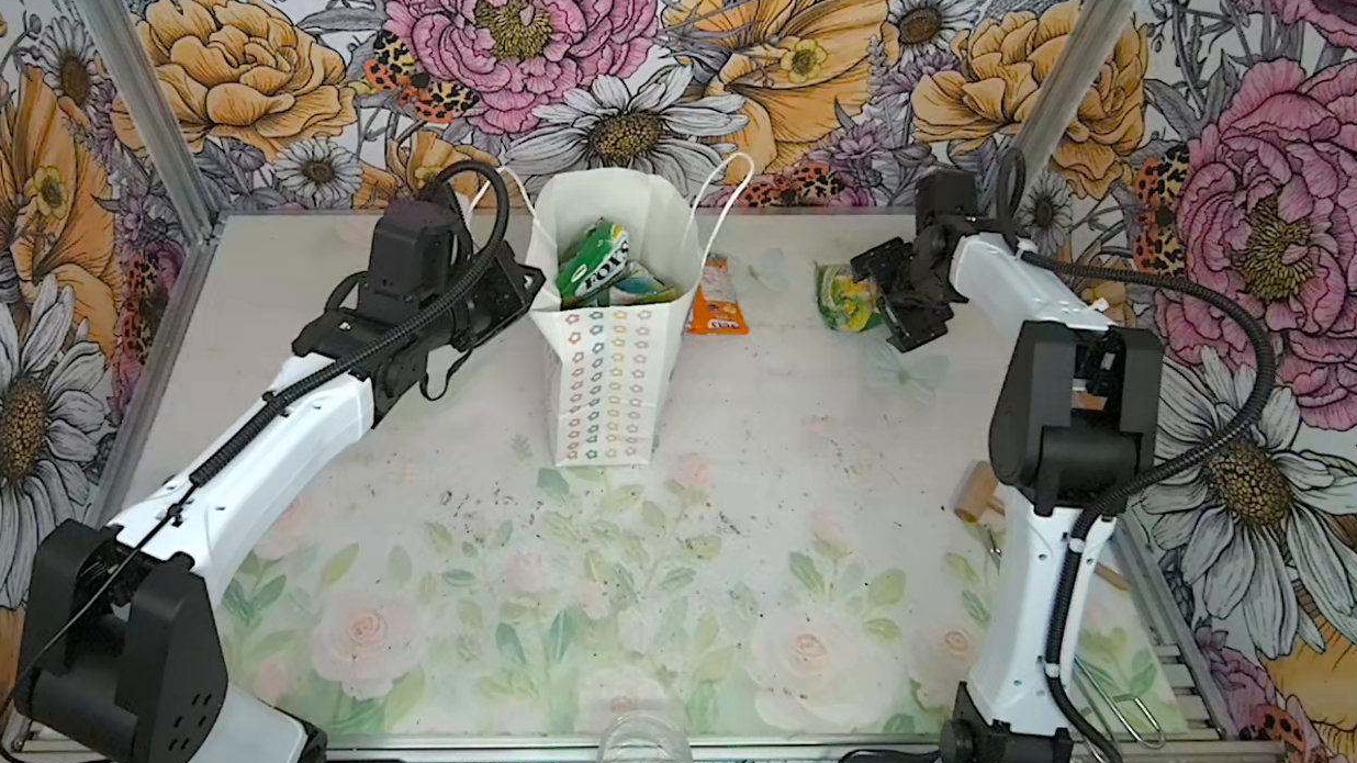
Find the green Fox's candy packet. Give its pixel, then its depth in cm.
(637, 282), 89.4 cm
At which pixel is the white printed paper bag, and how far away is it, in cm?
(609, 368), 85.3 cm
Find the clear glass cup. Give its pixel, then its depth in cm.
(642, 754), 78.6 cm
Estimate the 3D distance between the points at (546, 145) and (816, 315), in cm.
44.0
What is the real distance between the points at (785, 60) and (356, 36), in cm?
54.9
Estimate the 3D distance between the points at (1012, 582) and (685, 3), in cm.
71.5
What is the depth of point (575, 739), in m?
0.795
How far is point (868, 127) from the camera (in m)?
1.164
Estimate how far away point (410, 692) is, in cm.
82.2
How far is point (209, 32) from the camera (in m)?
1.039
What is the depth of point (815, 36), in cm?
105.5
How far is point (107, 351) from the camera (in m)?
1.032
